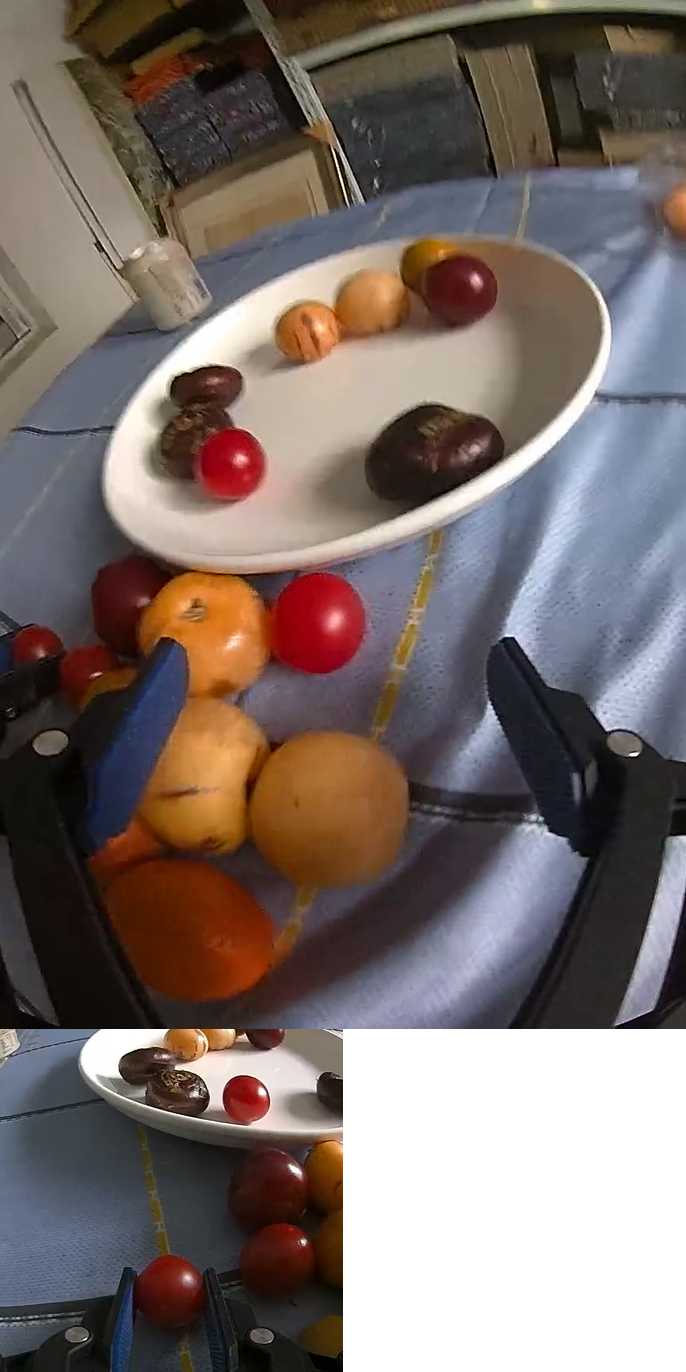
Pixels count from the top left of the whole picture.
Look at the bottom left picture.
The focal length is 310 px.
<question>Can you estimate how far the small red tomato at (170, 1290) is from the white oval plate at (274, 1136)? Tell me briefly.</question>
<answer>89 mm</answer>
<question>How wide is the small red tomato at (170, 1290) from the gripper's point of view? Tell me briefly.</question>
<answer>Maybe 26 mm.</answer>
